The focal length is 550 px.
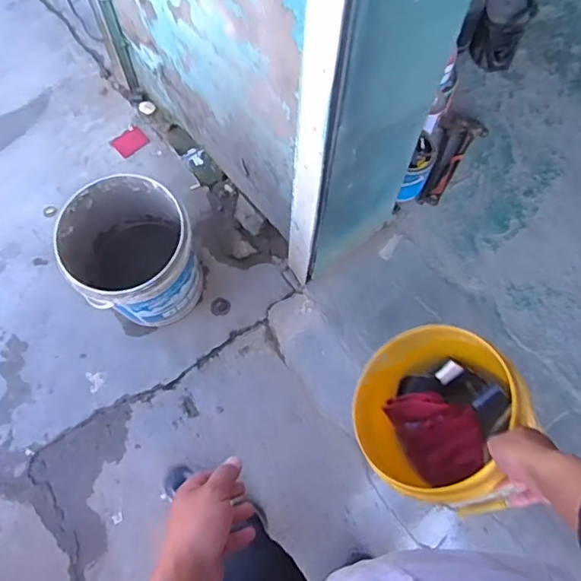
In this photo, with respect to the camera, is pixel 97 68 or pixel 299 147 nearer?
pixel 299 147

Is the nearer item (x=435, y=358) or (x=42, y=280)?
(x=435, y=358)

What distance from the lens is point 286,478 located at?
4.658 ft

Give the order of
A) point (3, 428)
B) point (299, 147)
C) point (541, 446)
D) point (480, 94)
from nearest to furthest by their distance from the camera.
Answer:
point (541, 446), point (299, 147), point (3, 428), point (480, 94)

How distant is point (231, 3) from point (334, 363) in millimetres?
896

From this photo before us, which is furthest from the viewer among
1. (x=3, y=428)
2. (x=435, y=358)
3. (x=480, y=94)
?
(x=480, y=94)

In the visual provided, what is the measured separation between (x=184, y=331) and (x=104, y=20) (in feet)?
3.148

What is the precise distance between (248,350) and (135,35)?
0.951 meters

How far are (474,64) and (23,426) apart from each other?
5.854ft

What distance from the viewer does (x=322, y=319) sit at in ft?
4.947

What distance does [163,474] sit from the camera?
1.438m

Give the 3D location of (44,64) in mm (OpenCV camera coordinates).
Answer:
(-839, -771, 1872)

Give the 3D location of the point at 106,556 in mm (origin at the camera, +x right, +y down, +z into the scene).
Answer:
(-459, 664, 1372)

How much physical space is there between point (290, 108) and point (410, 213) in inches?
25.99

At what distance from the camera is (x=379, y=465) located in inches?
32.80

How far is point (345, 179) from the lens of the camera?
1.143 meters

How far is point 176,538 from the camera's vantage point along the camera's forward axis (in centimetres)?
49.1

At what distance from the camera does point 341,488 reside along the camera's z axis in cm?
140.2

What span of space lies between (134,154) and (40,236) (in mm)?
377

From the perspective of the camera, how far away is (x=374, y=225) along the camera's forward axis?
155.0 cm

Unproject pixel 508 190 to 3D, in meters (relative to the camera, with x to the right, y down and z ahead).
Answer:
(0.663, -0.304, 1.670)

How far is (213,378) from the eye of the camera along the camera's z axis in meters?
1.505

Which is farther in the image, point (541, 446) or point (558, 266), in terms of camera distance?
point (558, 266)
